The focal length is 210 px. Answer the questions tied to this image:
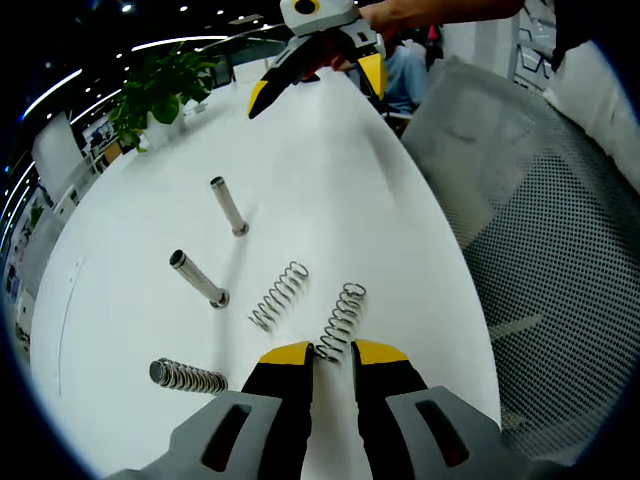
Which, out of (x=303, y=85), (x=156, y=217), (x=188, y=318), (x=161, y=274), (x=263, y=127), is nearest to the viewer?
(x=188, y=318)

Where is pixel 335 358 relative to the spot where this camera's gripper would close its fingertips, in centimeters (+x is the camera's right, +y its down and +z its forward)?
(0.1, 1.2, 0.2)

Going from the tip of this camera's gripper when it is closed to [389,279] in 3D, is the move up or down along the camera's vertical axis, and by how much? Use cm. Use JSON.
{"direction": "up", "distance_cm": 3.2}

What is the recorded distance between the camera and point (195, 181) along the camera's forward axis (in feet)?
0.846

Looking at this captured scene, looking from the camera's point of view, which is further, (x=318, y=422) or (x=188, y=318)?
(x=188, y=318)

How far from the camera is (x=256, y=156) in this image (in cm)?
27.8

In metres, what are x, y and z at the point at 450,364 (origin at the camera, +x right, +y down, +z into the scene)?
(0.080, 0.079, 0.105)

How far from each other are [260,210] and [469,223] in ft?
0.735

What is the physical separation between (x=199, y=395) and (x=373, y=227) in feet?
0.637

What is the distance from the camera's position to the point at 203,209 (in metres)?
0.214

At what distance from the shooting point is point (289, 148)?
11.14 inches

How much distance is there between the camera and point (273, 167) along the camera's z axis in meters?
0.252

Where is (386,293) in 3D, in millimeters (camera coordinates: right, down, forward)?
(41, 35, 142)

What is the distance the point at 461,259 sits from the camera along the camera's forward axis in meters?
0.153

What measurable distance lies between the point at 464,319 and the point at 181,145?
60.0 centimetres

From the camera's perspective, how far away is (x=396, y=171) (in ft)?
0.757

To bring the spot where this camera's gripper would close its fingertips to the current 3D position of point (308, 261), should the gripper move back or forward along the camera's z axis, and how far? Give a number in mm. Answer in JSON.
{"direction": "forward", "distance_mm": 48}

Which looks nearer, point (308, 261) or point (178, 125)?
point (308, 261)

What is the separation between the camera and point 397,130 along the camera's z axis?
0.909 m

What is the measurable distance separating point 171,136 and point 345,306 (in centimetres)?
65.2

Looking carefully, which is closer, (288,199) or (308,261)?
(308,261)

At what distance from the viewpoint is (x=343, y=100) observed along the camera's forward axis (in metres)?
0.443

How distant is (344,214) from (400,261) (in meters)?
0.067

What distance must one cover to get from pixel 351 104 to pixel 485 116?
1.117 ft

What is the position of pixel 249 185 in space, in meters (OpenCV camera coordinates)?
(-0.093, -0.069, 0.232)

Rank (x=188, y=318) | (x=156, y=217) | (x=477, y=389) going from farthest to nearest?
1. (x=156, y=217)
2. (x=188, y=318)
3. (x=477, y=389)

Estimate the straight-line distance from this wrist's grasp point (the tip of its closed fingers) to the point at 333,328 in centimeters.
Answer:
1.4
